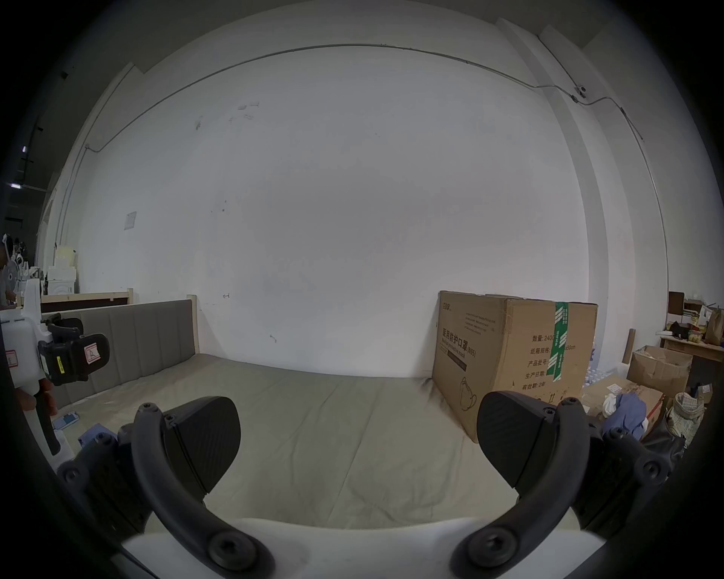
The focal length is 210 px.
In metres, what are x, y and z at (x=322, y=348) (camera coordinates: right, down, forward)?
(-0.215, 0.323, 1.144)

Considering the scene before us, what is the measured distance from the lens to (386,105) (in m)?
1.099

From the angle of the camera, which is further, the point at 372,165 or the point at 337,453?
the point at 372,165

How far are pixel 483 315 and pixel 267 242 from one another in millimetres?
1130

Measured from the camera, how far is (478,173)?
1.100m

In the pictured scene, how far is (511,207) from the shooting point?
1102 mm

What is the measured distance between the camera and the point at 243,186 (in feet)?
3.686

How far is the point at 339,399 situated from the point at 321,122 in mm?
1595

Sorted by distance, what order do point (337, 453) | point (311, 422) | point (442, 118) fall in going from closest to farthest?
1. point (337, 453)
2. point (311, 422)
3. point (442, 118)

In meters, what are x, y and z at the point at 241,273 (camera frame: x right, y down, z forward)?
(-0.712, -0.100, 1.139)

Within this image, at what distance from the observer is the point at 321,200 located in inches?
44.23

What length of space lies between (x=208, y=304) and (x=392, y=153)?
4.832 ft

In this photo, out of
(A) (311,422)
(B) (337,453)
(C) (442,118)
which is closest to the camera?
(B) (337,453)

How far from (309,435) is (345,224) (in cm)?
99.4

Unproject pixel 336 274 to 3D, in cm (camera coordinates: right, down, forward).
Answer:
(-13.7, -8.2, 113.4)

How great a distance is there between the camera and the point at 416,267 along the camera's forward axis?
1.128 m

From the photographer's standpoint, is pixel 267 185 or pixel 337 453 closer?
pixel 337 453

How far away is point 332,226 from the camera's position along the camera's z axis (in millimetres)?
1127

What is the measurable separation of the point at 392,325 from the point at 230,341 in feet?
3.243

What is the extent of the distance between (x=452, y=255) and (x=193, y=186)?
5.978 feet

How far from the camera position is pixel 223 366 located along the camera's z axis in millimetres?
1009

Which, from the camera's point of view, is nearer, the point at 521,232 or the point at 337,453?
the point at 337,453

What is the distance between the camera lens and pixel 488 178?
3.607 feet
